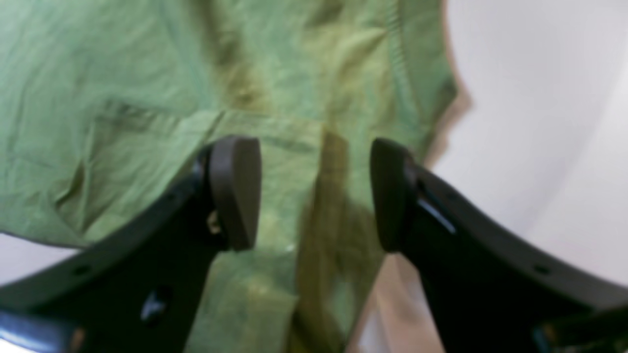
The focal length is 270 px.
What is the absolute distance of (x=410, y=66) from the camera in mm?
146

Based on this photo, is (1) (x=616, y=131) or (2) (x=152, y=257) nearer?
(2) (x=152, y=257)

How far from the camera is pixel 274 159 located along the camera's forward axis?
14.1cm

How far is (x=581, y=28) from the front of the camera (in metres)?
0.131

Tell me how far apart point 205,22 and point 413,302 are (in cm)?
21.0

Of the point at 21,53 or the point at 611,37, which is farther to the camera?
the point at 21,53

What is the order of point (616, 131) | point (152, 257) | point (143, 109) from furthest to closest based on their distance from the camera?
point (143, 109) > point (616, 131) > point (152, 257)

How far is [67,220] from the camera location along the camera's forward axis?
7.11 inches

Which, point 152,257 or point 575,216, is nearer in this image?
point 152,257

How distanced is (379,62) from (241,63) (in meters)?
0.085

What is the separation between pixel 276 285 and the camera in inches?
5.81

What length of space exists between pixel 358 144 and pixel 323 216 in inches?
1.79

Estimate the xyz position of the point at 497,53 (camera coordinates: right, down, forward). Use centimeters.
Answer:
(9.5, -6.4, 13.9)

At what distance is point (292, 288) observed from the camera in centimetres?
14.6

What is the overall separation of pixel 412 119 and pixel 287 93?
74 millimetres

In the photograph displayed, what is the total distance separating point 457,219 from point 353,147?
9.2 cm

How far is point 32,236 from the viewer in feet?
0.625

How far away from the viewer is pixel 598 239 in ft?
0.418

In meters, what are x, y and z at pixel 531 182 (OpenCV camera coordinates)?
(0.109, 0.003, 0.134)

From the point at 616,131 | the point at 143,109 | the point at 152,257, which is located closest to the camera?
the point at 152,257

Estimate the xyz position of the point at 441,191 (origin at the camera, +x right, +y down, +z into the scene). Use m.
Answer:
(0.036, 0.004, 0.077)

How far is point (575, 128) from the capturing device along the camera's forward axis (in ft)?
0.429

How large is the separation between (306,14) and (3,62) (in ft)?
0.813
